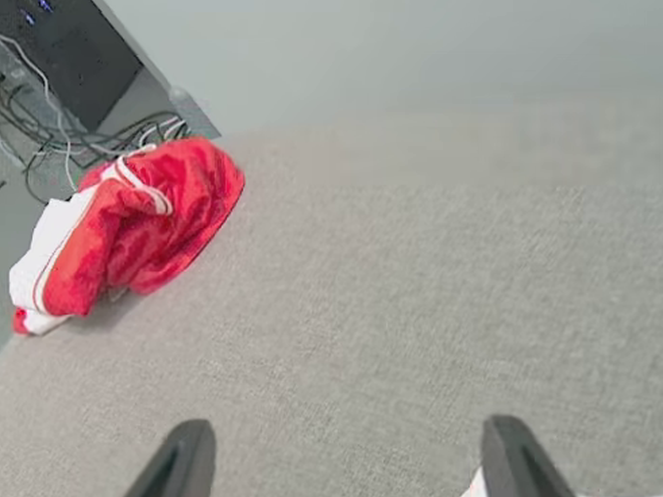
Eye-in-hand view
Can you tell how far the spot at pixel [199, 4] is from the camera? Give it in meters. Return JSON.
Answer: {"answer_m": 0.898}
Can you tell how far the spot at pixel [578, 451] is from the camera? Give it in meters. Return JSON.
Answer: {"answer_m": 0.216}
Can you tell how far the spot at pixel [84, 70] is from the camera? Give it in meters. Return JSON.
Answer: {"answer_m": 1.793}
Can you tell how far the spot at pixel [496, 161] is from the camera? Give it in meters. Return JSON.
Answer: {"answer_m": 0.362}
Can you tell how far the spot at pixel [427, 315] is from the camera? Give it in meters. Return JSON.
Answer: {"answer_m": 0.298}
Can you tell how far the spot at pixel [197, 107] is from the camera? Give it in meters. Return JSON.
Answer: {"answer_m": 1.084}
